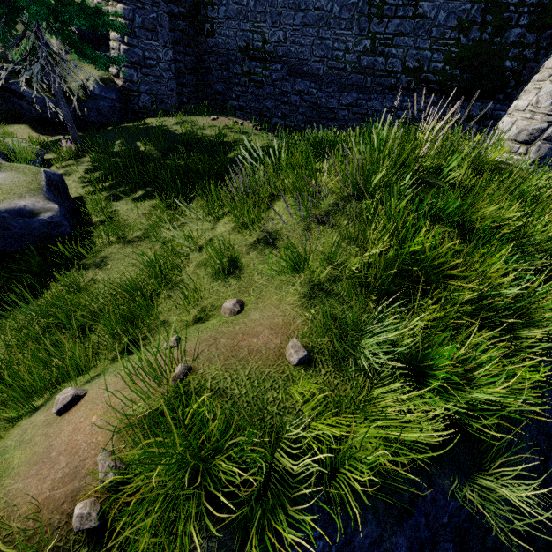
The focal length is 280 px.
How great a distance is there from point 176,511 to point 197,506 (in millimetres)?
154

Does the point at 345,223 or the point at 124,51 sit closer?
the point at 345,223

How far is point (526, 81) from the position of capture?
472 inches

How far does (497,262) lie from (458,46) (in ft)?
48.5

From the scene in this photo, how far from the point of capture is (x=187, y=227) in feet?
23.0

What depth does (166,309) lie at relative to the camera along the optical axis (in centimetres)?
490

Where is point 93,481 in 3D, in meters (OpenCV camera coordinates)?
(-1.45, 1.63, 2.25)

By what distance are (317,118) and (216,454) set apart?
59.3ft

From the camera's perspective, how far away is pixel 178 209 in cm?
798

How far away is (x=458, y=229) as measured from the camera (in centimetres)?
425

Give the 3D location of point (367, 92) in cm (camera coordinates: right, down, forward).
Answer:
(500, -1006, 1536)

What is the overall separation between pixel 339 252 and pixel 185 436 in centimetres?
284

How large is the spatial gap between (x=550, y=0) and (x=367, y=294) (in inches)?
644

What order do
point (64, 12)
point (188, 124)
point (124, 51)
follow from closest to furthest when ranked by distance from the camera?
point (64, 12)
point (188, 124)
point (124, 51)

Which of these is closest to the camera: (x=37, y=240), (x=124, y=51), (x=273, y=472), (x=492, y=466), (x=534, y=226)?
(x=273, y=472)

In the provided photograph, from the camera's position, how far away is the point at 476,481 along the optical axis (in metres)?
3.19

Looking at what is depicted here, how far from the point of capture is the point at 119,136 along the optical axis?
13.4m

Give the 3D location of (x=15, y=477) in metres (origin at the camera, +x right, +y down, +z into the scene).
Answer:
(-2.19, 1.69, 2.39)

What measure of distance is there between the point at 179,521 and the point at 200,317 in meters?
2.56

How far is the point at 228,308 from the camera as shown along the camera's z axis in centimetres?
397

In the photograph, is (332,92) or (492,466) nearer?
(492,466)

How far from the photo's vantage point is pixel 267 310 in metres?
3.77

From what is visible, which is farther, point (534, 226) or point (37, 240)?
point (37, 240)
